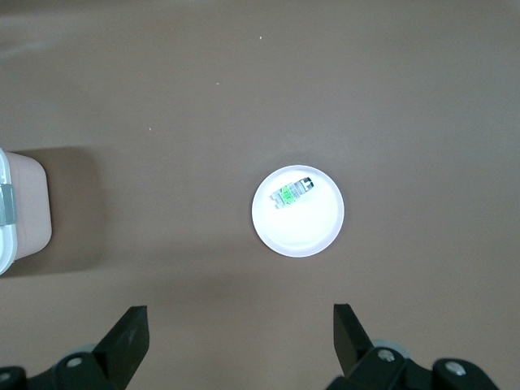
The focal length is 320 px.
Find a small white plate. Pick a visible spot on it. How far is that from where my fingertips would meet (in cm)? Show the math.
Where the fingertips would meet: pixel (241, 310), depth ≈ 16.4 cm
Small white plate: pixel (301, 229), depth ≈ 64.2 cm
Ahead = object depth − fingertip depth = 64.2 − 16.4 = 47.8 cm
Right of the fingertips ≈ 9.1 cm
Down from the fingertips ≈ 0.8 cm
Total distance = √(ahead² + right² + down²) = √(47.8² + 9.1² + 0.8²) = 48.7 cm
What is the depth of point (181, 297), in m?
0.648
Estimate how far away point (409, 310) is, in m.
0.649
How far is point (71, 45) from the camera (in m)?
0.639
